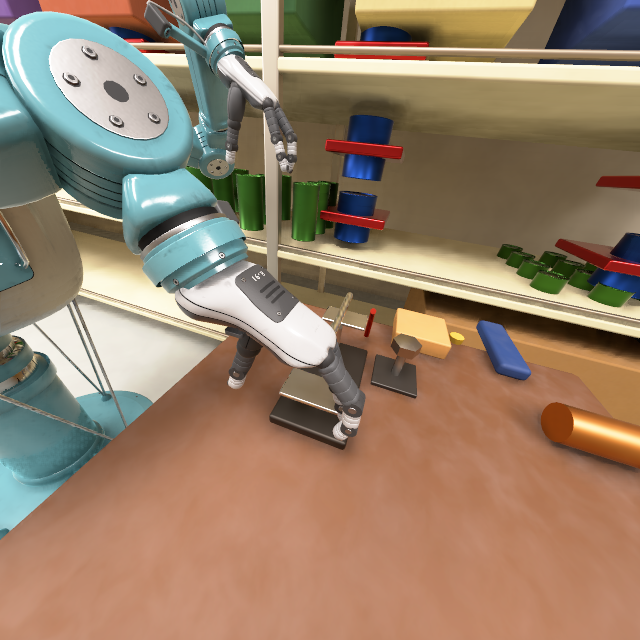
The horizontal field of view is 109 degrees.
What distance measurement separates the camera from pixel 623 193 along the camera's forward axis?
1440mm

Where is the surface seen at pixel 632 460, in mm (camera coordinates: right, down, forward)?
(373, 168, 273)

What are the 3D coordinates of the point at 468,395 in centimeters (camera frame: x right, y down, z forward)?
(23.6, 12.0, 36.3)

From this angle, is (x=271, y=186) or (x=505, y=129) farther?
(x=505, y=129)

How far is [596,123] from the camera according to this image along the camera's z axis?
2.236ft

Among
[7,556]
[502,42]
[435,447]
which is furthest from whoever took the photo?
[502,42]

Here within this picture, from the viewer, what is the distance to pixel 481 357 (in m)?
0.45

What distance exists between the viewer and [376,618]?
0.565 ft

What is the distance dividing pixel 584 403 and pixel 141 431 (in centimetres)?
65.1

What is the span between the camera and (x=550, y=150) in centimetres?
144.4

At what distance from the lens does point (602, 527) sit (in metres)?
0.24

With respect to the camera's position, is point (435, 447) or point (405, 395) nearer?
point (435, 447)

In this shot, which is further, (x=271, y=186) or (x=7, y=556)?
(x=271, y=186)

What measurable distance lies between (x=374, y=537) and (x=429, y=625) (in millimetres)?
58

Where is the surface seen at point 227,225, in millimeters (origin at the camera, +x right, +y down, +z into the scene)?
(-56, -57, 137)

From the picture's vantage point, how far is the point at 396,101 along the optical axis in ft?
2.35

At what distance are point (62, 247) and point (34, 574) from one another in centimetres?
50.5

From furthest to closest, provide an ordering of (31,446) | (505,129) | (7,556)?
(505,129) > (31,446) > (7,556)

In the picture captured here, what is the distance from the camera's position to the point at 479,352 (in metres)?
0.46

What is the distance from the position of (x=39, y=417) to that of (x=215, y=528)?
0.61 metres

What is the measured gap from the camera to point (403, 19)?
0.58m

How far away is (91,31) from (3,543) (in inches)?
13.89

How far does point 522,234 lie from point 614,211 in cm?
47.1
